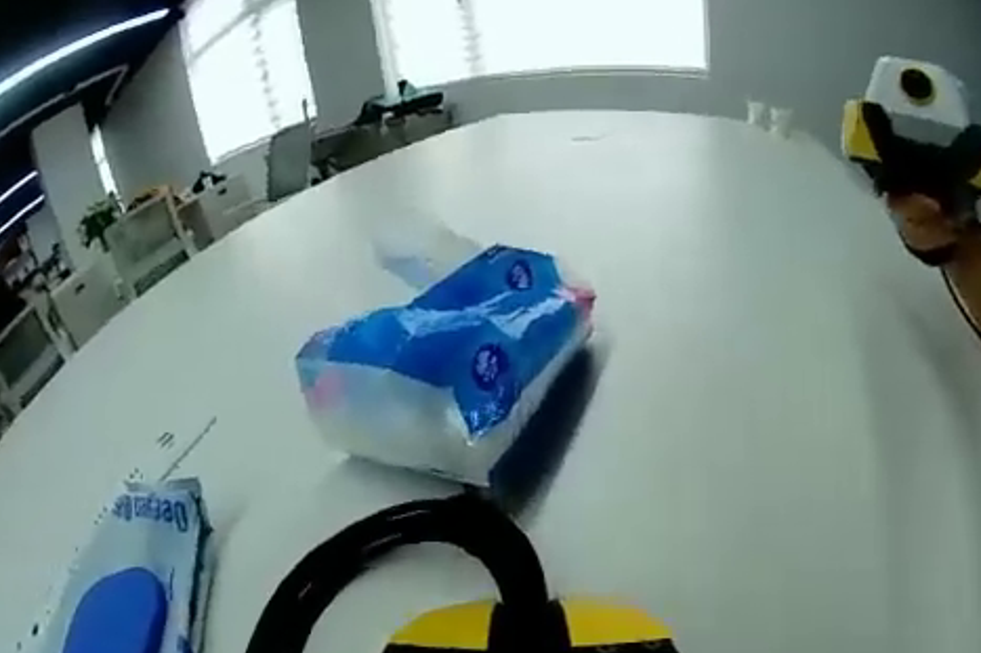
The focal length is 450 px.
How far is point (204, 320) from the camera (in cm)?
39.5
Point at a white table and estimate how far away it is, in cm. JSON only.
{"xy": [778, 408], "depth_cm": 21.2}
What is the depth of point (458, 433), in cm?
17.0
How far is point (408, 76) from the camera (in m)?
1.954
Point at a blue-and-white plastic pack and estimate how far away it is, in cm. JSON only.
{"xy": [448, 362], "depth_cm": 17.0}
